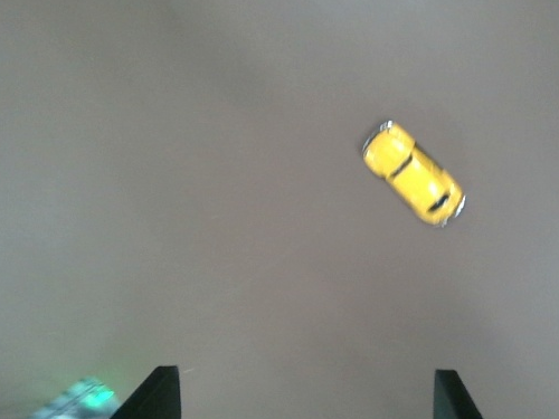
Tell me the horizontal and vertical moves to align the end effector with the yellow beetle car at 395,158. Answer in m. Reply in plain English. Go 0.065 m right and 0.090 m up.
Distance of the yellow beetle car at 395,158 from the lens? Answer in m. Reply in plain English. Looks like 0.402 m.
